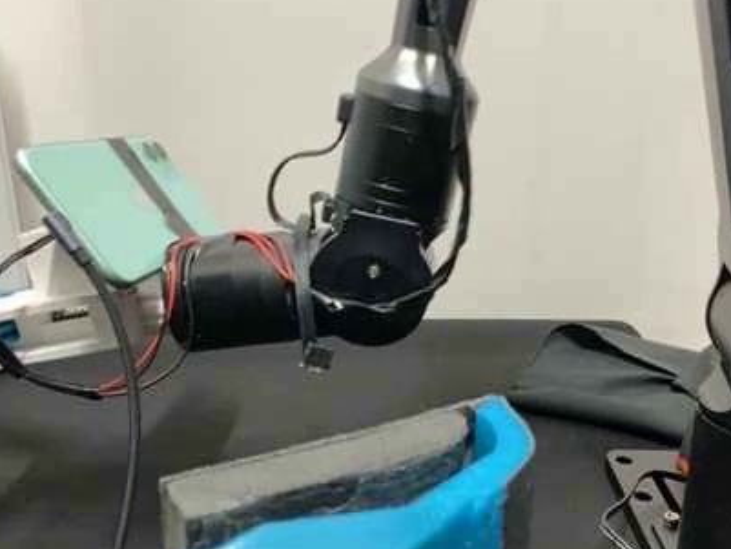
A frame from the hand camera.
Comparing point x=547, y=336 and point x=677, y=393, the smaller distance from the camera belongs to point x=677, y=393.
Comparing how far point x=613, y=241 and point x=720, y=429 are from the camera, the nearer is point x=720, y=429.
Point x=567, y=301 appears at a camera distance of 82.5 cm.
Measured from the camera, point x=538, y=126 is 78.1 cm away.
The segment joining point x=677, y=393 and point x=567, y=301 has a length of 20.5 cm.
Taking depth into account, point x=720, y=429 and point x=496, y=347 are 37.8 cm apart.
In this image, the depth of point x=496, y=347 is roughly 74.0 cm.
